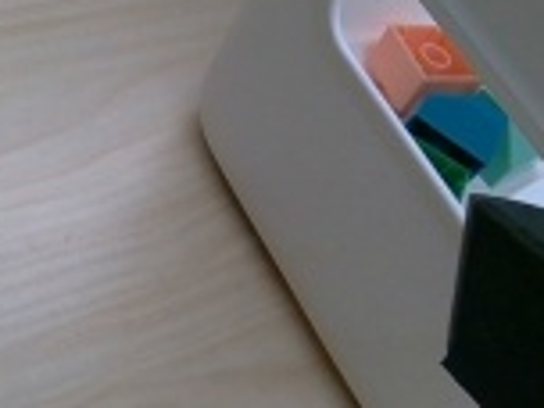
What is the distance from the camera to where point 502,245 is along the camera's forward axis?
0.318 ft

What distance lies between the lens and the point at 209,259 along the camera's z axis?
0.262 metres

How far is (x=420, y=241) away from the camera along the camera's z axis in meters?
0.205

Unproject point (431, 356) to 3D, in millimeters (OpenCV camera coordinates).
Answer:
(41, 40, 216)

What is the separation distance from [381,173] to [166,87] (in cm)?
11.5

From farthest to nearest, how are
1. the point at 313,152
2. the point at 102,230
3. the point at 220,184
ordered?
1. the point at 220,184
2. the point at 102,230
3. the point at 313,152

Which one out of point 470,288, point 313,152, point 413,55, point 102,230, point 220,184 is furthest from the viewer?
point 413,55

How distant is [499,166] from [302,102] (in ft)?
0.434

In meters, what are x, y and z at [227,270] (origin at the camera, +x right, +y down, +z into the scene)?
(-0.016, 0.022, 0.263)

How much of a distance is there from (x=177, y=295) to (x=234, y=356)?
26mm

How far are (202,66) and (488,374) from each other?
228 mm

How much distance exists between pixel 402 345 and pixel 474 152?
9.4cm

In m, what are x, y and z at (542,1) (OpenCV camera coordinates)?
(0.052, -0.039, 0.163)

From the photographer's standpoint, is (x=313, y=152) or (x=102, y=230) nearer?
(x=313, y=152)

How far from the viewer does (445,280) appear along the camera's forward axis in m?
0.202

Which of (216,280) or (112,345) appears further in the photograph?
(216,280)

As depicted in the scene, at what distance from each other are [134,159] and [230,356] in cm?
7.6

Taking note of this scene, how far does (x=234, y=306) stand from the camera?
257 mm

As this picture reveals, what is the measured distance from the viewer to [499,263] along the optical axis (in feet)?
0.319

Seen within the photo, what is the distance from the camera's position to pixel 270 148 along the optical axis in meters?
0.243

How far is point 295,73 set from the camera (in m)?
0.225

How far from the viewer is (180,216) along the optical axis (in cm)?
26.6

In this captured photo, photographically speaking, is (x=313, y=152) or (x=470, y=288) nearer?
(x=470, y=288)
